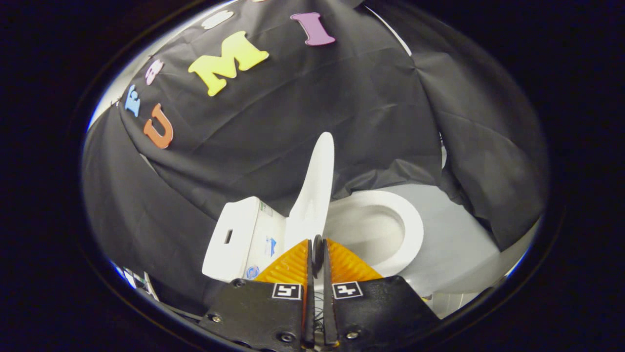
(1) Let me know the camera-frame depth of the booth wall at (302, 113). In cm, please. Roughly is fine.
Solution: The booth wall at (302, 113) sits 78 centimeters from the camera.
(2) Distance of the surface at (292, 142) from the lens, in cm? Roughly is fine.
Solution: The photo places the surface at (292, 142) at a depth of 91 centimeters.
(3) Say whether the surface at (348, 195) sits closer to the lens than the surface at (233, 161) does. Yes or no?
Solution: no
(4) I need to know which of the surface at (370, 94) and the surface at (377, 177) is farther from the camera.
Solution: Comparing the surface at (370, 94) with the surface at (377, 177), the object at greater depth is the surface at (377, 177).
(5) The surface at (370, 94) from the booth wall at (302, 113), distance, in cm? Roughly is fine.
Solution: The vector from the surface at (370, 94) to the booth wall at (302, 113) has a length of 39 centimeters.
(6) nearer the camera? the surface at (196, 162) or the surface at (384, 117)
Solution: Of the surface at (196, 162) and the surface at (384, 117), the camera is closer to the surface at (384, 117).
